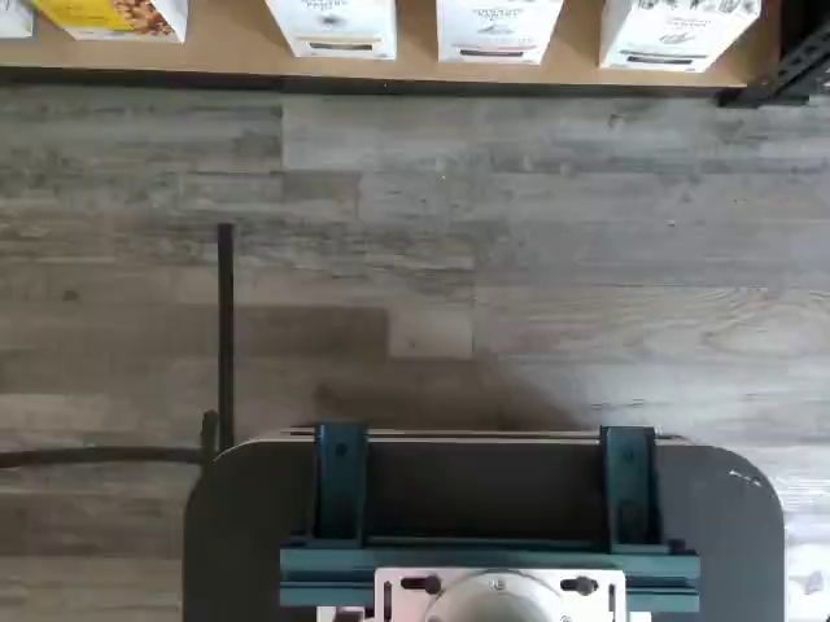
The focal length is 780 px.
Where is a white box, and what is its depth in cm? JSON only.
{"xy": [667, 35], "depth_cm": 80.0}
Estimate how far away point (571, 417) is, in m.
0.997
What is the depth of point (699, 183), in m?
0.990
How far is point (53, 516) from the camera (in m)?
1.020
